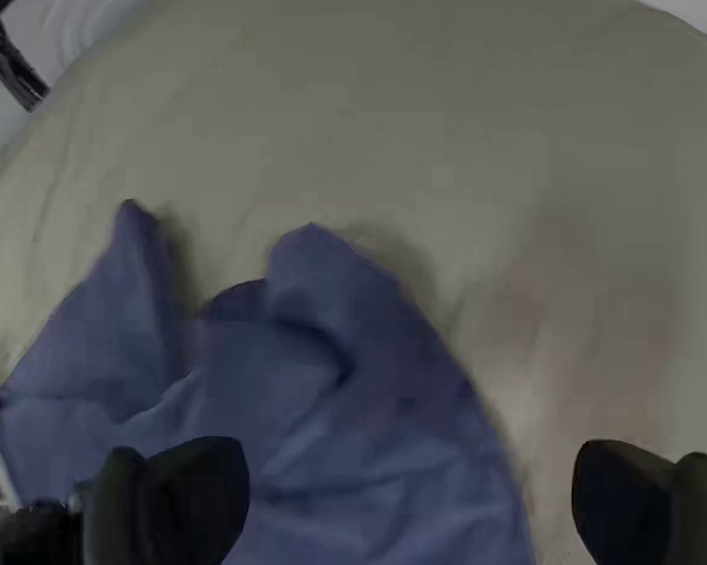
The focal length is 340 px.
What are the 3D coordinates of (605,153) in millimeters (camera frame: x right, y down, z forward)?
(174, -94, 186)

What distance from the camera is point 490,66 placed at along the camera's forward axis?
0.780 ft

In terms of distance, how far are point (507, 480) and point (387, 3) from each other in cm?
45.7

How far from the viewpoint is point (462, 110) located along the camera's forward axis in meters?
0.226

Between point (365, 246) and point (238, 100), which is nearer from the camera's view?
point (365, 246)

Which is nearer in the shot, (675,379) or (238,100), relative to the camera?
(675,379)

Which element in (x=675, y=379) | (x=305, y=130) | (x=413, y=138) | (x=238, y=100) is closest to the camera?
(x=675, y=379)

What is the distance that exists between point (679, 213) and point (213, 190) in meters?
0.347

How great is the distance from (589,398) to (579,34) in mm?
346

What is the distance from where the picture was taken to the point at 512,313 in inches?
6.75

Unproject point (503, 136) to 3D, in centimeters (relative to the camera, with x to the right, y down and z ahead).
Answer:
(10.1, -10.4, 21.0)

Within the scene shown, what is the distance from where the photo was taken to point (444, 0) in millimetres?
292

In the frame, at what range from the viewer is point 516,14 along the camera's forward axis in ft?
0.859

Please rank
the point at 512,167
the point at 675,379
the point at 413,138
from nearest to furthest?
the point at 675,379 → the point at 512,167 → the point at 413,138

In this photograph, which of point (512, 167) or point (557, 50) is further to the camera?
point (557, 50)

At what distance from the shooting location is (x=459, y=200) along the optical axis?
201mm

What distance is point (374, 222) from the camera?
0.690 feet

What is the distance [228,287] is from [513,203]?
18.8 centimetres

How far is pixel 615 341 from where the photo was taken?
0.491ft

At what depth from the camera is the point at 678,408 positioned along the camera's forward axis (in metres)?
0.125

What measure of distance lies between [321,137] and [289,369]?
169mm

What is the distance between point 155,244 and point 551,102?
329 mm

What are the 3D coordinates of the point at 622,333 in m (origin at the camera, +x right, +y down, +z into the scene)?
(0.148, 0.029, 0.150)
